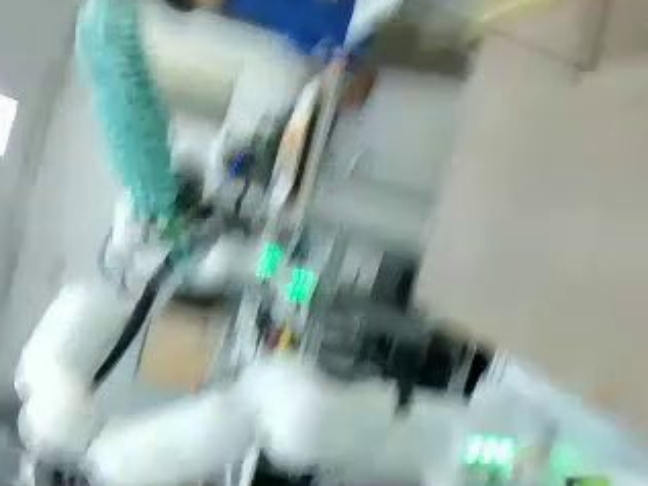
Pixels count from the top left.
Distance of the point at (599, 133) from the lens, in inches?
approximately 31.8 inches
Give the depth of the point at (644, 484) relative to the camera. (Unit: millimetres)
approximately 768 millimetres
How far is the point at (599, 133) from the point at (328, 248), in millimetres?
approximately 1686 millimetres
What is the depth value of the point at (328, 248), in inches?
approximately 96.8 inches
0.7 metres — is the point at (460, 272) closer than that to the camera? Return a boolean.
false
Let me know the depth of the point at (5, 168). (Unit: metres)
approximately 4.631 metres
